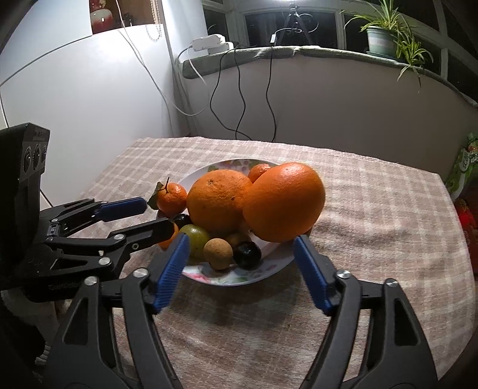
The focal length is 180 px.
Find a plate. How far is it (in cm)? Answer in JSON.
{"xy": [239, 278], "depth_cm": 14.0}
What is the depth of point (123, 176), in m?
0.351
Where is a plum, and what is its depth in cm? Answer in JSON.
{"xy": [246, 254], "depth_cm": 14.9}
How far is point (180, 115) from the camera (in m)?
0.708
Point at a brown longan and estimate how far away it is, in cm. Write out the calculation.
Position in the image: (218, 253)
Endpoints: (207, 241), (229, 266)
Apparent size = sqrt((229 - 207)^2 + (266 - 241)^2) = 33 px
Actual size: about 2.9 cm
Distance from the camera = focal length * actual size / apparent size = 180 * 2.9 / 33 = 15.8 cm
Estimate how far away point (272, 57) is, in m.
0.449
